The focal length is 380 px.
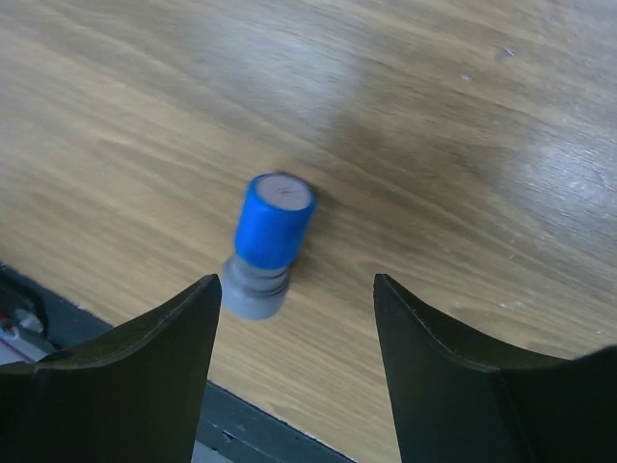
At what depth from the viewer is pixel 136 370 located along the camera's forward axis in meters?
0.08

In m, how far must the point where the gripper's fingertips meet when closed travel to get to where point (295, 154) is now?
0.05

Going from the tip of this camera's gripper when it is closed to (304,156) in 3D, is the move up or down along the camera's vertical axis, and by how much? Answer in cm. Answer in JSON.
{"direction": "up", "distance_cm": 5.0}

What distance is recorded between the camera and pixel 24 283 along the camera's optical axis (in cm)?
32.9

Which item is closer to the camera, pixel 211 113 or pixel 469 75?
pixel 469 75

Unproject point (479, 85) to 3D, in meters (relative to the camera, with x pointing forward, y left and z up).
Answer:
(0.115, -0.052, 0.045)

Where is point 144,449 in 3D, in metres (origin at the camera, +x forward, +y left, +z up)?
(0.082, 0.036, -0.047)

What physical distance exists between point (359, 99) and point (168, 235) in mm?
137

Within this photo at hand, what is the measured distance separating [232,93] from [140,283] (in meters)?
0.16

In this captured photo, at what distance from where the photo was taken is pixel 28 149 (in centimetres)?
21.6

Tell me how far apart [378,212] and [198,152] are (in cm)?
8.5

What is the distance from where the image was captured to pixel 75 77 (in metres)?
0.17

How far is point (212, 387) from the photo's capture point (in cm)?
30.7

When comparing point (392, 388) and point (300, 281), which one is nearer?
point (392, 388)

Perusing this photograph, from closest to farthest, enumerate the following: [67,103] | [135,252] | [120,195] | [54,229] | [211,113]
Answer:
[211,113] → [67,103] → [120,195] → [135,252] → [54,229]

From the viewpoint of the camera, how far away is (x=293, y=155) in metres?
0.15

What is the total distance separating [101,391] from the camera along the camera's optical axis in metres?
0.07

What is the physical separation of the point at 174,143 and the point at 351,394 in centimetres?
18.0

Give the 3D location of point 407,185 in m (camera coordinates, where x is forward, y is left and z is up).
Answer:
(0.143, -0.036, 0.018)

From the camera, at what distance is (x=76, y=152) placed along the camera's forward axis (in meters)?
0.20

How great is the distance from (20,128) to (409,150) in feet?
0.69

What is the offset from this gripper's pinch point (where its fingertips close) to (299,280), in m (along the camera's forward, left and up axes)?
(0.046, 0.000, -0.004)

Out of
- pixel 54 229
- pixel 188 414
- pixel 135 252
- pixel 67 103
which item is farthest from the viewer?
pixel 54 229

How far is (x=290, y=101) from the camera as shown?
14.1cm

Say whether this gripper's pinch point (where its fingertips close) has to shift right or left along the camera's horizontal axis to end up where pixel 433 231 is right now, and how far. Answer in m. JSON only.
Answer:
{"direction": "right", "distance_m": 0.055}

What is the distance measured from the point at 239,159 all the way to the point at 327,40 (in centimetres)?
6.3
